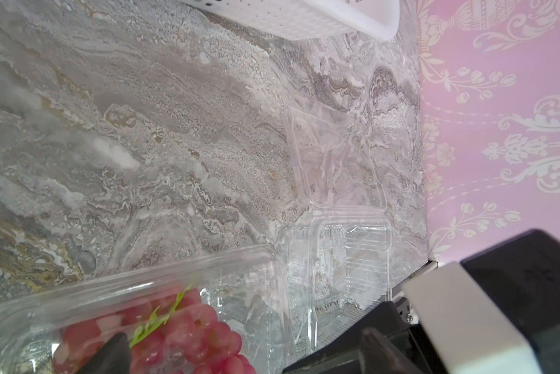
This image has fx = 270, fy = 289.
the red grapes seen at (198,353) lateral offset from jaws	Left by 3 centimetres
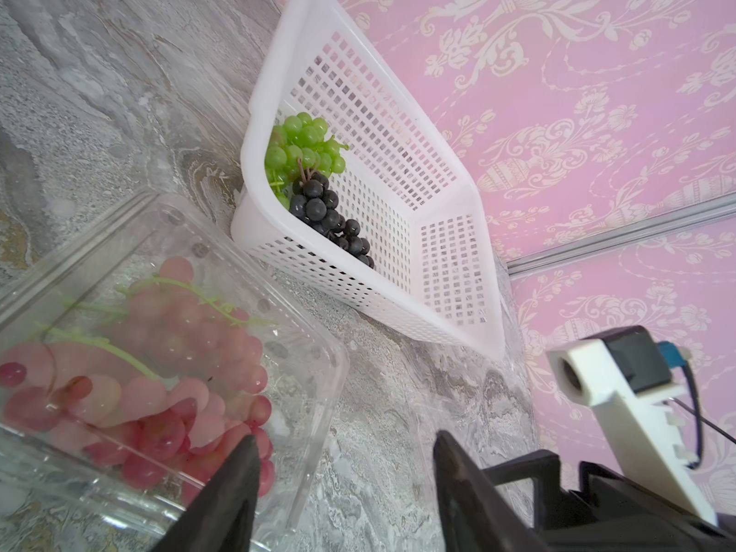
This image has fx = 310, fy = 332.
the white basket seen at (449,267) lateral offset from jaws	Right by 15 centimetres
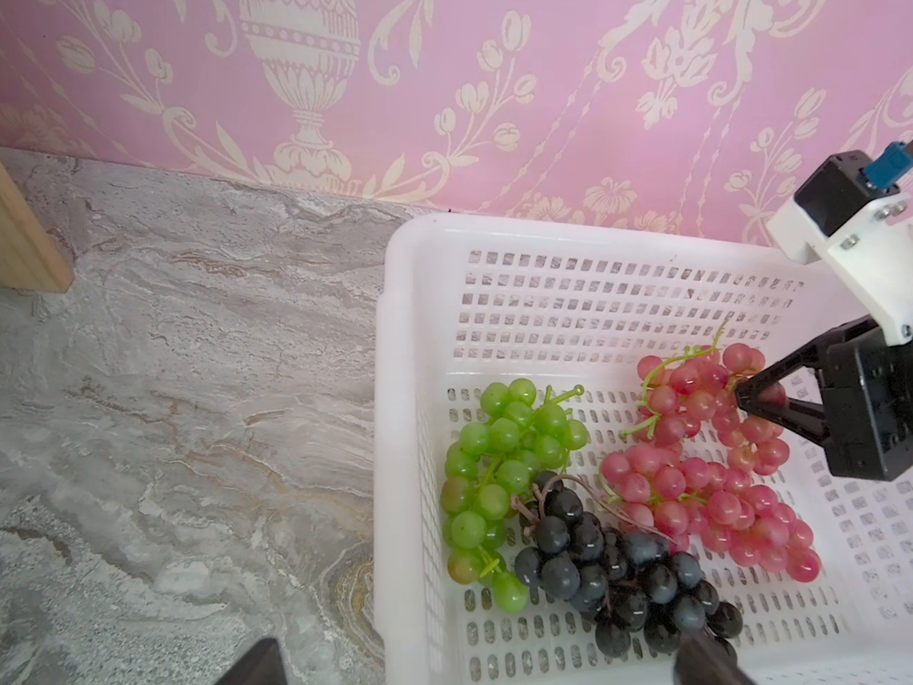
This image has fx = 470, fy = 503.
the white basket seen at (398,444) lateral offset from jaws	Left by 3 centimetres
